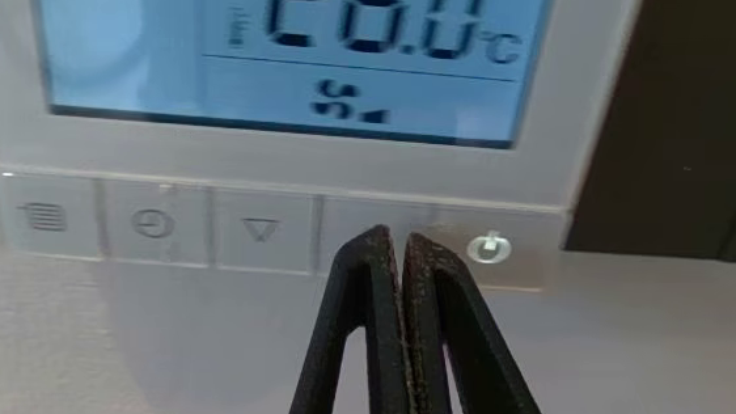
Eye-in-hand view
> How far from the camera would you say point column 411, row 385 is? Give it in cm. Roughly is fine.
10
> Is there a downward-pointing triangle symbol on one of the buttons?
Yes, one of the buttons has a downward-pointing triangle on it.
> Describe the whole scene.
A pale wall-mounted control panel with a lit blue screen and a row of buttons below it fills the upper part of the view. Two dark gripper fingers reach up from the bottom, with their tips close together in front of the button row. A dark brown area is at the upper right.
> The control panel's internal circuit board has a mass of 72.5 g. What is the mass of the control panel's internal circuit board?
72.5 g
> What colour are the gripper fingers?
Black
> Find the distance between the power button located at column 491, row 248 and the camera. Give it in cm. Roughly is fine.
13
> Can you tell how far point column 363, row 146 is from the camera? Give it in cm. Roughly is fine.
12
